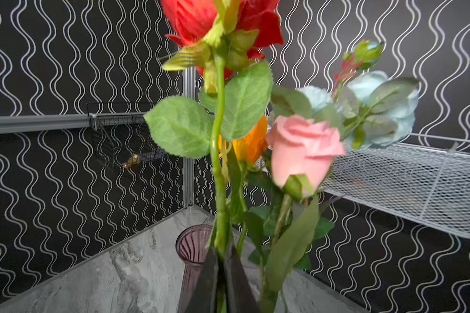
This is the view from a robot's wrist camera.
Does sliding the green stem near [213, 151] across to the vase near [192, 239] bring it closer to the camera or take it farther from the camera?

farther

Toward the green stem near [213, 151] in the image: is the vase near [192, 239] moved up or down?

up

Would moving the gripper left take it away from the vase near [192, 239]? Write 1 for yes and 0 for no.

0

